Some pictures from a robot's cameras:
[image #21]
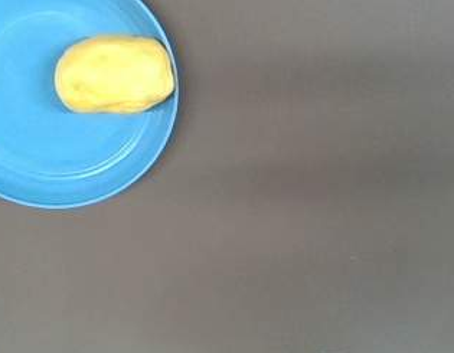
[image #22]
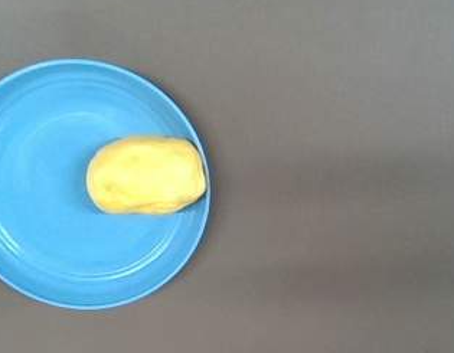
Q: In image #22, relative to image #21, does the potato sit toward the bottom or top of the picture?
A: Bottom.
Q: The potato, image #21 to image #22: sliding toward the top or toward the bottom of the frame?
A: Toward the bottom.
